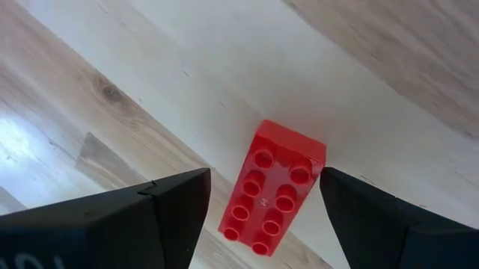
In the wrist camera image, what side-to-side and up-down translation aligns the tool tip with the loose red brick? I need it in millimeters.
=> 4 right, 3 down
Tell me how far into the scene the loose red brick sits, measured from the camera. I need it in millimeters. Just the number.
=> 106
